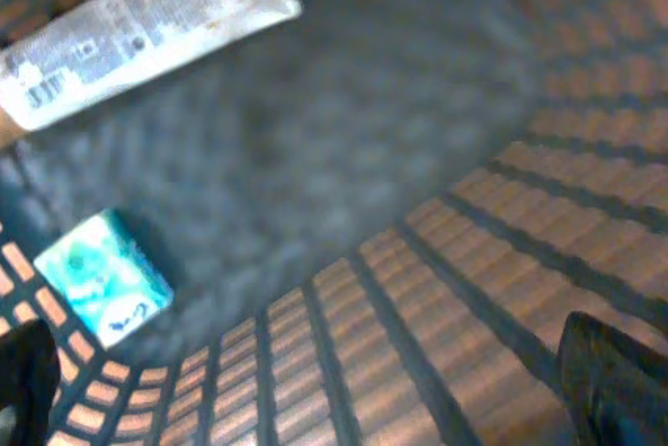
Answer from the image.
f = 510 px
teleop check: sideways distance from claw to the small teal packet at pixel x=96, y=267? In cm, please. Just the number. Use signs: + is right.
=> -13.5
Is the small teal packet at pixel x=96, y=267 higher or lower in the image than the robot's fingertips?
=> higher
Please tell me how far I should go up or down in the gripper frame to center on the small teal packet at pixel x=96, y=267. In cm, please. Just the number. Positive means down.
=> 12.5
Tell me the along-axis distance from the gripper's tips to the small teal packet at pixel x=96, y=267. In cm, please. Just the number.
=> 18.6
